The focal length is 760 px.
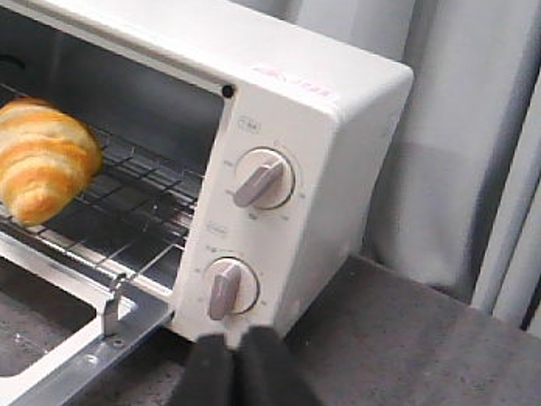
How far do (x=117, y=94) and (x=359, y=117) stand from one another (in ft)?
0.960

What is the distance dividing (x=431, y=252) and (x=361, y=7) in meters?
0.244

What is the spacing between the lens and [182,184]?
64.5cm

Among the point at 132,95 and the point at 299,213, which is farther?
the point at 132,95

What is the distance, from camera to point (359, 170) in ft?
1.728

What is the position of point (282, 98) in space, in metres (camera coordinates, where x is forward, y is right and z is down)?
(0.422, 0.006, -0.058)

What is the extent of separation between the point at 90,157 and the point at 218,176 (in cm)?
12.0

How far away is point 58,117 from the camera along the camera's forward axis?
51.7cm

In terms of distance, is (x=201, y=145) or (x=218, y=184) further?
(x=201, y=145)

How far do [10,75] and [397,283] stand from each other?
39.6 cm

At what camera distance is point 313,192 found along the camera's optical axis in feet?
1.411

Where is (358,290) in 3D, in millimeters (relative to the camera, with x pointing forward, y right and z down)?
(681, 78, 77)

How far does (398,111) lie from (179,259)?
0.196 metres

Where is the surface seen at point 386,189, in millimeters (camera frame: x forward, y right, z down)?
(757, 114, -14)

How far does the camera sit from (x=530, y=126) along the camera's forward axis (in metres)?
0.657

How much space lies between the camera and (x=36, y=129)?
502mm

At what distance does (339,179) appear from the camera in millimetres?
471

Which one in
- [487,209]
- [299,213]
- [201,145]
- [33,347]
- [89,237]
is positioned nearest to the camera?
[299,213]

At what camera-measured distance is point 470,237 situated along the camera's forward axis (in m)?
0.720

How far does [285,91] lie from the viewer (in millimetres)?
424

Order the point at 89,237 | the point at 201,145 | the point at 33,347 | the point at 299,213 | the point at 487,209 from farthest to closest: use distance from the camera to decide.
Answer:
the point at 487,209, the point at 201,145, the point at 89,237, the point at 33,347, the point at 299,213

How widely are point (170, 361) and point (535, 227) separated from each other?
0.351 metres
